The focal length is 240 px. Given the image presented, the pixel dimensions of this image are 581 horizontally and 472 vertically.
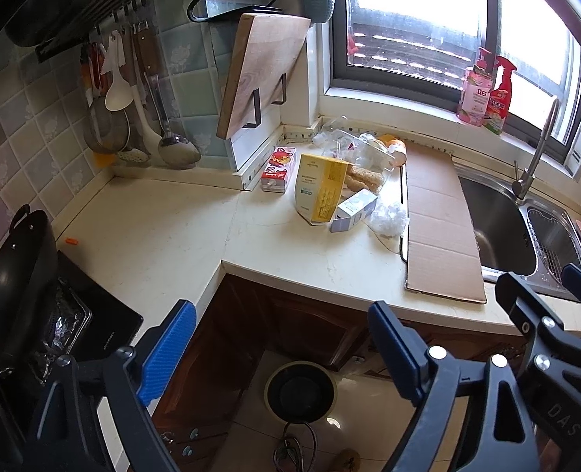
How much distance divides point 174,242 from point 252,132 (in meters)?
0.311

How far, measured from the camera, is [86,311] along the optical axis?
0.331 meters

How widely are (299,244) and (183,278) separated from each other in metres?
0.216

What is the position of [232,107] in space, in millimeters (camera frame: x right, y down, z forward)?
(-89, -202, 335)

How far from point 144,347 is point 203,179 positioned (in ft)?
1.693

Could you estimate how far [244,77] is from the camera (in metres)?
0.304

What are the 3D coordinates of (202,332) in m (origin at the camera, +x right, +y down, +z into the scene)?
(-0.173, 0.190, 0.429)

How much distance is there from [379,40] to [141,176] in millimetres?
885

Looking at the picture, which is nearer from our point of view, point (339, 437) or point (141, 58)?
point (141, 58)

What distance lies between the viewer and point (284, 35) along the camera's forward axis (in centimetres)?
34.2

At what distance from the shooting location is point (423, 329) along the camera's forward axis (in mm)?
353

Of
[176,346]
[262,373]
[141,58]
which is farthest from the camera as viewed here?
[262,373]

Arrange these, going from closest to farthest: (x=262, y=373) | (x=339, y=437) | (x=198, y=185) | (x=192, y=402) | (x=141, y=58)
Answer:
(x=141, y=58) → (x=192, y=402) → (x=198, y=185) → (x=339, y=437) → (x=262, y=373)

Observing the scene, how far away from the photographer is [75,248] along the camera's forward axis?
458mm

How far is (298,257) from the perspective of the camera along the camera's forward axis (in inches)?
16.26

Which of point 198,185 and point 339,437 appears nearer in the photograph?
point 198,185

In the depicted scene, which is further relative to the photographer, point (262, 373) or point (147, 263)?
point (262, 373)

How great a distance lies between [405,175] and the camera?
1.819 ft

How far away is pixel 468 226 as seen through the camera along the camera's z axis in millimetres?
431

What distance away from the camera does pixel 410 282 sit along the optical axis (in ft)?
1.174

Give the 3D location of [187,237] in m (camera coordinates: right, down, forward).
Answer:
(-0.206, 0.003, 0.455)

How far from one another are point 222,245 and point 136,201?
1.075ft

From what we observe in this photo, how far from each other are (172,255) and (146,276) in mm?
68
